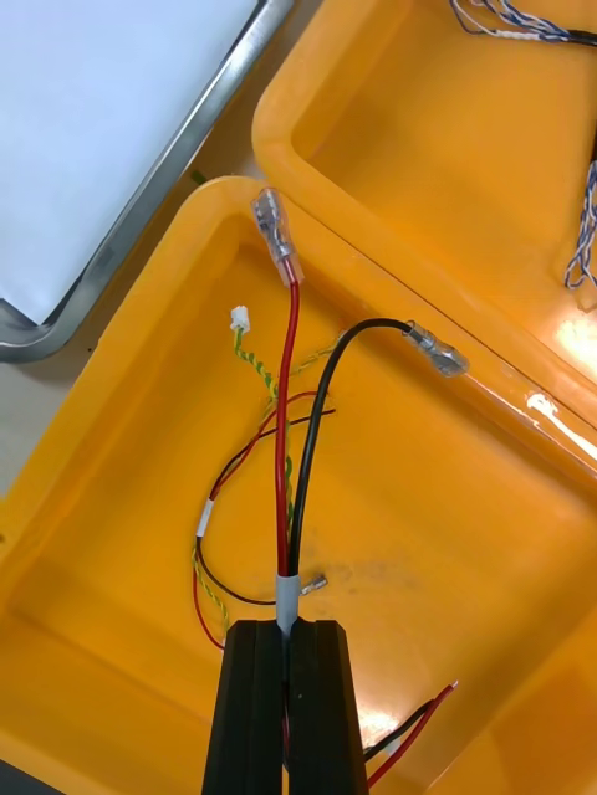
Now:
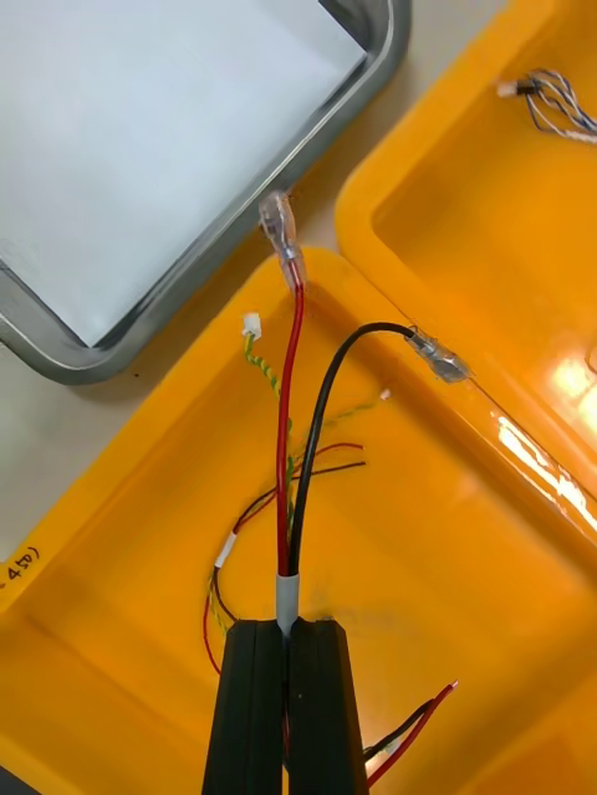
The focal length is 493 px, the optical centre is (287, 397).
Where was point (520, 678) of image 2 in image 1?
[526, 615]
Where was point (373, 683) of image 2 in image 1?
[376, 638]
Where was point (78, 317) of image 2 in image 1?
[22, 296]
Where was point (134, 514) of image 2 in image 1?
[108, 493]
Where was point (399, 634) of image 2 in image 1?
[395, 583]
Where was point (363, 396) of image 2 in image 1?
[325, 340]
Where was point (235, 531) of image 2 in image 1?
[212, 496]
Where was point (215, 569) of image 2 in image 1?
[198, 539]
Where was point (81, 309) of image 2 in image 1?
[23, 288]
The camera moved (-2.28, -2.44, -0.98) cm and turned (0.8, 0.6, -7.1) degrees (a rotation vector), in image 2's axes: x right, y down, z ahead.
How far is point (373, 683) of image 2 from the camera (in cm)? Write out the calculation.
Match in image 1: (376, 638)
Lens distortion: small
With the camera's turn undone = (376, 638) rotated by (-0.8, -0.6, 7.1) degrees = (340, 655)
Shift in x = 340 - 373 = -33 px
Pixels from centre = 340 - 287 = 53 px
Depth = (focal length * move right - pixels from centre * move ahead) / shift = (493 * (-2.28) - 53 * (-0.98)) / (-33) = (-1124.04 - (-51.94)) / (-33) = -1072.1 / (-33) = 32.5 cm
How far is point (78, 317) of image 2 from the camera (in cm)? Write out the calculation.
Match in image 1: (22, 296)
Lens distortion: small
With the camera's turn undone = (22, 296) rotated by (-0.8, -0.6, 7.1) degrees = (30, 270)
Shift in x = 30 - 78 = -48 px
Pixels from centre = 30 - 287 = -257 px
Depth = (focal length * move right - pixels from centre * move ahead) / shift = (493 * (-2.28) - (-257) * (-0.98)) / (-48) = (-1124.04 - 251.86) / (-48) = -1375.9 / (-48) = 28.7 cm
